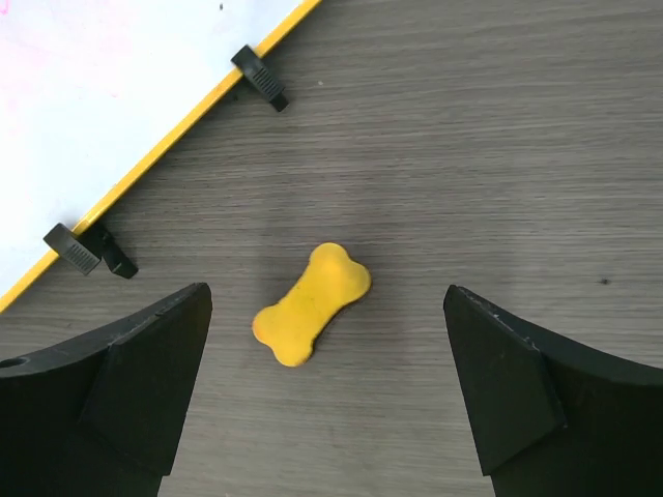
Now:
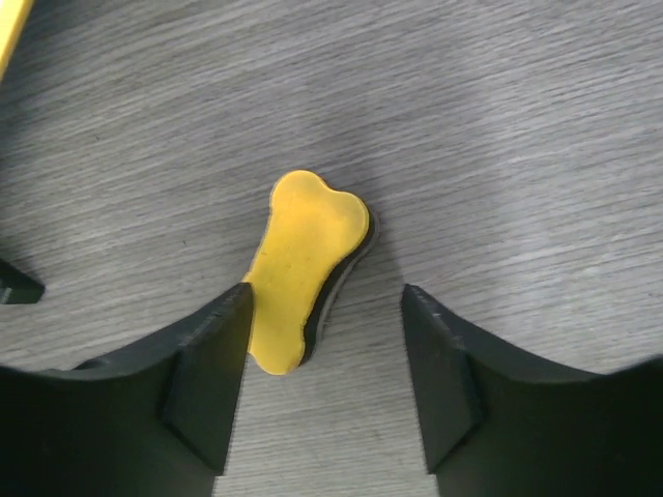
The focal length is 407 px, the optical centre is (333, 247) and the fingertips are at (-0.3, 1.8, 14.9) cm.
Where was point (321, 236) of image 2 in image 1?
[338, 286]
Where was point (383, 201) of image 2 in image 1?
[376, 272]
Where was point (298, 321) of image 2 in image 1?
[311, 334]
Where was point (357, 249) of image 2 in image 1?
[358, 299]
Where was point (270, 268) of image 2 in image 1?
[300, 298]
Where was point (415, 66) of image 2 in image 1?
[414, 197]
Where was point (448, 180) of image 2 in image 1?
[418, 269]
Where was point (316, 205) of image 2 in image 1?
[339, 266]
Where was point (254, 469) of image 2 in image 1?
[239, 435]
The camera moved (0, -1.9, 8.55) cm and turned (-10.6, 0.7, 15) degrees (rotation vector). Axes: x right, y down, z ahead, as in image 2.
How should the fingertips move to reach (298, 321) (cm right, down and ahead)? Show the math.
Match in image 1: (311, 334)
Lens distortion: small
Without the rotation = (311, 334) rotated by (10.6, -0.7, -15) degrees = (320, 262)
Disparity in y = 262 - 321 = -59 px
Pixels from centre = 262 - 247 = 15 px
Depth = (focal length * move down - pixels from centre * move ahead) / disparity = (407 * (-1.9) - 15 * 8.55) / (-59) = (-773.3 - 128.25) / (-59) = -901.55 / (-59) = 15.3 cm
Right of the camera = (x - centre x) * depth / focal length = (298 - 333) * 15.3 / 407 = -1.3 cm
Down from the camera = (y - centre y) * depth / focal length = (321 - 247) * 15.3 / 407 = 2.8 cm
Offset = (right, down, depth) - fingertips = (-1.3, 2.8, 15.3) - (-0.3, 1.8, 14.9) = (-1.0, 1.0, 0.4) cm
Is that point where the fingertips would close? yes
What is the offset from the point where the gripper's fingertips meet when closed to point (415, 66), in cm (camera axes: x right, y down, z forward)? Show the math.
Match in image 1: (414, 197)
Lens distortion: small
Without the rotation = (414, 197) rotated by (10.6, -0.7, -15) degrees = (386, 99)
Disparity in y = 99 - 66 = 33 px
Pixels from centre = 99 - 247 = -148 px
Depth = (focal length * move down - pixels from centre * move ahead) / disparity = (407 * (-1.9) - (-148) * 8.55) / 33 = (-773.3 - (-1265.4)) / 33 = 492.1 / 33 = 14.9 cm
Right of the camera = (x - centre x) * depth / focal length = (415 - 333) * 14.9 / 407 = 3.0 cm
Down from the camera = (y - centre y) * depth / focal length = (66 - 247) * 14.9 / 407 = -6.6 cm
Offset = (right, down, depth) - fingertips = (3.0, -6.6, 14.9) - (-0.3, 1.8, 14.9) = (3.3, -8.4, 0.0) cm
Is that point where the fingertips would close? no
